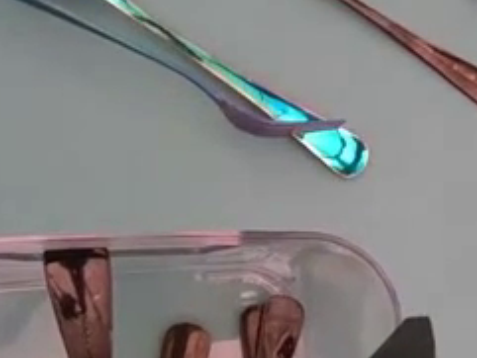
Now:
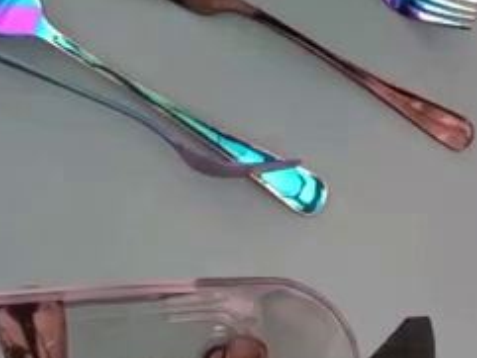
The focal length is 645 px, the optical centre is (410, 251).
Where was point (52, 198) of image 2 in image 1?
[97, 151]
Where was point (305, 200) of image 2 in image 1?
[346, 161]
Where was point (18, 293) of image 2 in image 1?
[66, 238]
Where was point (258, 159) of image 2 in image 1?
[300, 118]
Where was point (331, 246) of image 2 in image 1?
[371, 209]
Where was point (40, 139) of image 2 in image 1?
[87, 91]
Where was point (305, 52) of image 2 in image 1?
[351, 11]
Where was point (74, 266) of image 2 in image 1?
[117, 218]
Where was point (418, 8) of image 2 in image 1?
out of view
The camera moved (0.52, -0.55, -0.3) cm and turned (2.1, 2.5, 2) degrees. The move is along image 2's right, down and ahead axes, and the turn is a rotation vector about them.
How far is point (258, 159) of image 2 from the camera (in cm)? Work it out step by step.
Match in image 1: (300, 118)
Lens distortion: small
Corrected for the turn = (300, 118) rotated by (-2.1, -2.5, -2) degrees = (267, 146)
Parallax in y = 146 − 159 = -13 px
Pixels from centre = 146 − 251 = -105 px
Depth = (focal length × move down − pixels from centre × move ahead) ÷ parallax = (645 × (-0.55) − (-105) × (-0.3)) ÷ (-13) = (-354.75 − 31.5) ÷ (-13) = -386.25 ÷ (-13) = 29.7 cm
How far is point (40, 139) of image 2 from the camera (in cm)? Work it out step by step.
Match in image 1: (87, 91)
Lens distortion: small
Corrected for the turn = (87, 91) rotated by (-2.1, -2.5, -2) degrees = (49, 124)
Parallax in y = 124 − 139 = -15 px
Pixels from centre = 124 − 251 = -127 px
Depth = (focal length × move down − pixels from centre × move ahead) ÷ parallax = (645 × (-0.55) − (-127) × (-0.3)) ÷ (-15) = (-354.75 − 38.1) ÷ (-15) = -392.85 ÷ (-15) = 26.2 cm
